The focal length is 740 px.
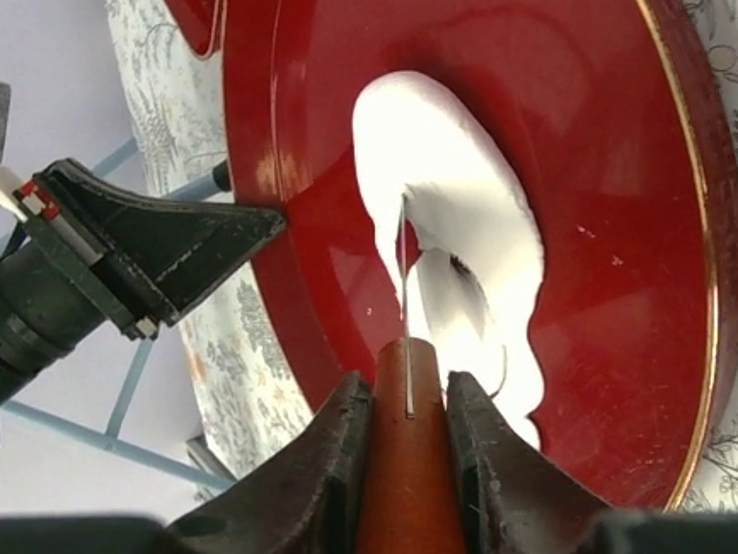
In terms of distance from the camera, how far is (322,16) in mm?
334

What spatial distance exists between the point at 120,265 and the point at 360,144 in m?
0.150

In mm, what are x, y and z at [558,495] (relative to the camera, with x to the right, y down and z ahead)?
(22, 25, 83)

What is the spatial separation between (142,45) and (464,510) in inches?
22.27

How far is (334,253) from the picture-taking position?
39.1 cm

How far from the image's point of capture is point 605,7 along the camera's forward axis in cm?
20.0

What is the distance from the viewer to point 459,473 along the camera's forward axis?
107mm

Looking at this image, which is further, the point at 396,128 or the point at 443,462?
the point at 396,128

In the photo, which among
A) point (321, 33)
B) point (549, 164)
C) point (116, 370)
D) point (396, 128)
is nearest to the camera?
point (549, 164)

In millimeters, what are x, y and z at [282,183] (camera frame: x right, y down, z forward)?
(-47, -51, 408)

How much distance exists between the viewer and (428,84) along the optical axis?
27.0 cm

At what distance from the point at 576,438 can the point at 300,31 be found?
0.223 meters

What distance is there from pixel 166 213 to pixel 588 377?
0.240m

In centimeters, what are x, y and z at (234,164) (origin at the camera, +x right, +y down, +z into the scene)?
(-7.2, -6.0, 40.5)

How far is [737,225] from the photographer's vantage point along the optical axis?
18.0 centimetres

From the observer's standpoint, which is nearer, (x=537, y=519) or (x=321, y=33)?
(x=537, y=519)

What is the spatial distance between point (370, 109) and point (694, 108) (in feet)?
0.487

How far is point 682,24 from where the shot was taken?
0.176 m

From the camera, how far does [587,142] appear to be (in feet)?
0.723

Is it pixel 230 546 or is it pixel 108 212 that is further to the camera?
pixel 108 212

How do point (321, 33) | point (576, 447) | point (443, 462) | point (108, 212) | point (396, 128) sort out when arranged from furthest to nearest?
1. point (108, 212)
2. point (321, 33)
3. point (396, 128)
4. point (576, 447)
5. point (443, 462)

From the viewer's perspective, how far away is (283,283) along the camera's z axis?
0.421 metres

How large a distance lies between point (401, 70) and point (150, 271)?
179 millimetres
